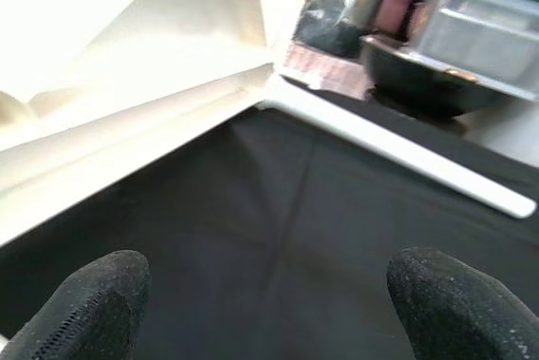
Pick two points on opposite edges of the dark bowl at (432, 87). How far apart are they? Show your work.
Actual size ≈ 29.1 cm
Opposite edges: (362, 54), (477, 109)
Size in the image = √((477 − 362)² + (109 − 54)²) = 127 px
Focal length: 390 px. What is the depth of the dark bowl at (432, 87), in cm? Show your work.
Depth = focal length × actual size / size in the image = 390 × 29.1 / 127 = 89.4 cm
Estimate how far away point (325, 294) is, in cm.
25.5
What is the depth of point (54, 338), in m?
0.063
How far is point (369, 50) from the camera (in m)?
0.916
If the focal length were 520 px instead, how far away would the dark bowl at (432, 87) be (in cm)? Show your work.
Depth = focal length × actual size / size in the image = 520 × 29.1 / 127 = 119.1 cm
